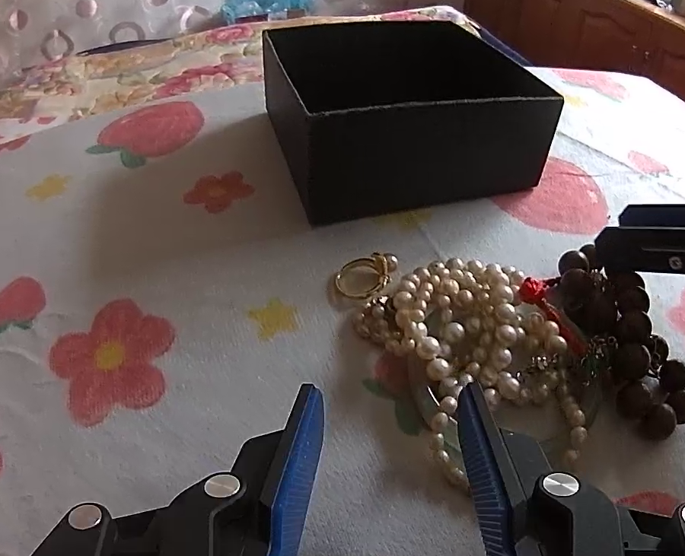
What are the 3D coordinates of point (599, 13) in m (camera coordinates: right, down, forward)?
(0.869, -0.937, 1.262)

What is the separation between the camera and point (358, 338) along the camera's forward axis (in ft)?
0.560

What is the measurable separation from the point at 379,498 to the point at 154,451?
0.074m

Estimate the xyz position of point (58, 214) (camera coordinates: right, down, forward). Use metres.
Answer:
(-0.158, -0.035, 0.224)

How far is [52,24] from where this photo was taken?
1.510 m

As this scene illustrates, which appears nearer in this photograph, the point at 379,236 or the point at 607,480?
the point at 607,480

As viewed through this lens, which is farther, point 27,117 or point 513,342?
point 27,117

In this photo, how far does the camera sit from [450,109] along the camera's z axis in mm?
184

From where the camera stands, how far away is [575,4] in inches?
53.25

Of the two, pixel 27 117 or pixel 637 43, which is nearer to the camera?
pixel 27 117

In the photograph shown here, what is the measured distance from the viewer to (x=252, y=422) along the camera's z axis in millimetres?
147

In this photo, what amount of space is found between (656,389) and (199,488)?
0.152 m

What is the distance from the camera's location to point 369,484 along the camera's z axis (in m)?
0.133

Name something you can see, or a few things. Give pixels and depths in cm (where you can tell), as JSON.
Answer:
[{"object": "black box", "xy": [431, 165], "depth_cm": 20.4}, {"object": "pearl necklace", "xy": [460, 317]}]

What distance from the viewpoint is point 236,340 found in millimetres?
170

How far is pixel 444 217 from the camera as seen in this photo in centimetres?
21.9

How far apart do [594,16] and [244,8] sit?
138.6cm

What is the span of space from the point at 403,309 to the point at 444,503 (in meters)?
0.068
